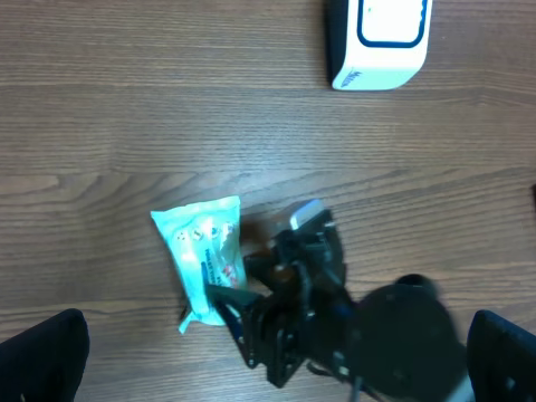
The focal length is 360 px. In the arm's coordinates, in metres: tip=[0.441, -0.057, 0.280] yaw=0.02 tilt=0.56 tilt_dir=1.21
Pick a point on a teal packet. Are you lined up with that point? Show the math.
Teal packet: at (199, 227)
Spot straight below the gripper: (209, 252)
Offset right in the picture: about -0.010 m
Offset up in the picture: about 0.024 m
Picture right, in the arm's axes = (cos(yaw), sin(yaw)) = (cos(0.02), sin(0.02)) = (1.000, 0.020)
Picture up, in the arm's axes = (-sin(yaw), cos(yaw)) = (-0.020, 1.000)
Move = offset right * picture right + offset up * picture up = -0.010 * (1.000, 0.020) + 0.024 * (-0.020, 1.000) = (-0.010, 0.024) m
New position = tip + move = (0.441, -0.057) + (-0.010, 0.024) = (0.431, -0.033) m
Length of the move = sqrt((-0.010)^2 + 0.024^2) = 0.026 m
Lined up (within 0.02 m)? 0.026 >= 0.02, so no
